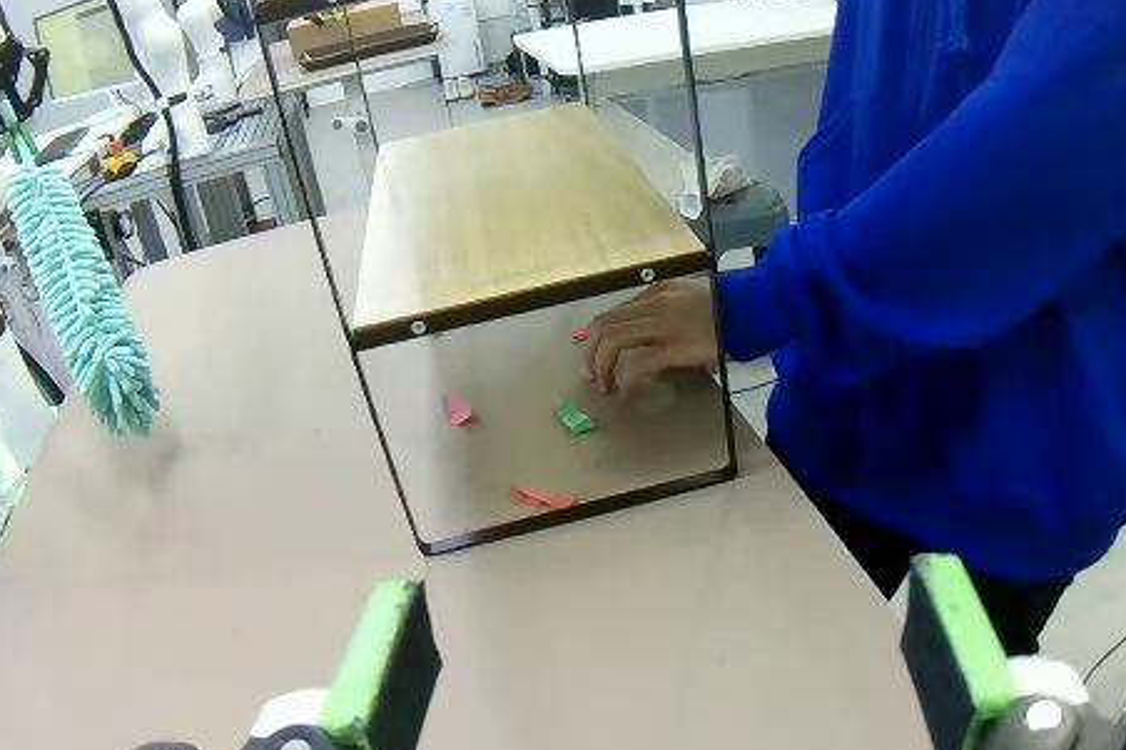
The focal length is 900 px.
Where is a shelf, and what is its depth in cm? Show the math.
Location: (494, 210)
Opposite edges: (363, 249), (652, 181)
Span in pixels = √((652 − 363)² + (249 − 181)²) = 297 px
Real span ≈ 19.9 cm
Depth = focal length × real span ÷ span in pixels = 900 × 19.9 ÷ 297 = 60.3 cm
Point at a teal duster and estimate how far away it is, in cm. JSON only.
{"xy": [78, 297], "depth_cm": 64.7}
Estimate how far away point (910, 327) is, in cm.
47.1
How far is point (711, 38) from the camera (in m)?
1.975
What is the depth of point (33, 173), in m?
0.688
